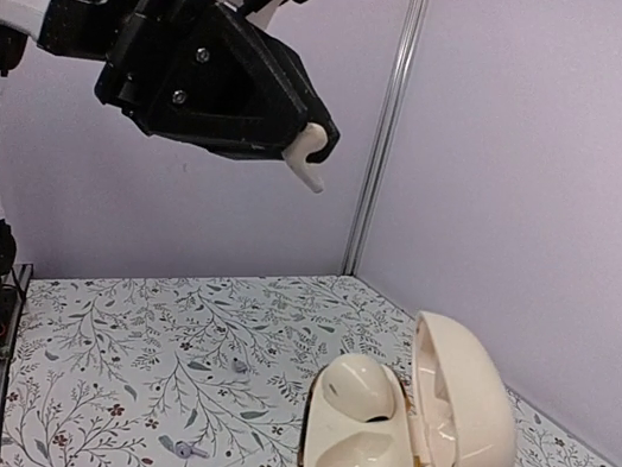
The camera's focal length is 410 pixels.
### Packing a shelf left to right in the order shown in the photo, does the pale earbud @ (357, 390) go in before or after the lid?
before

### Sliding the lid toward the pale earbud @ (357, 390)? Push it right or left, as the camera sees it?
left

